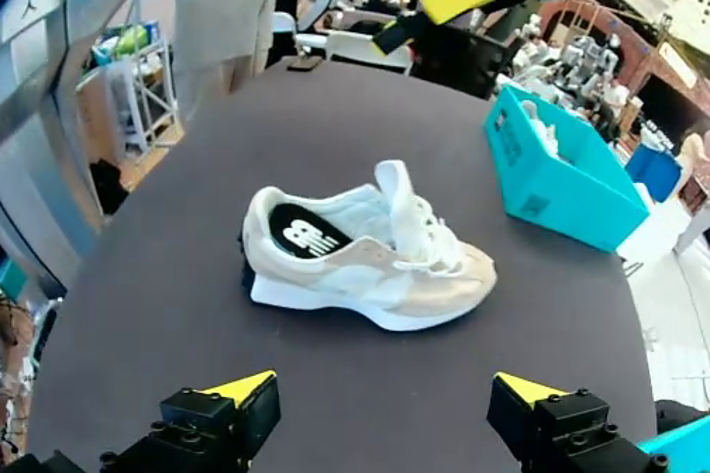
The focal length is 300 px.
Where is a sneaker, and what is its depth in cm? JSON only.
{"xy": [366, 255], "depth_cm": 25.1}
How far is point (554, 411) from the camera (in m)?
0.068
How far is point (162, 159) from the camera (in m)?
0.406
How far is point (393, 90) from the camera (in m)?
0.705
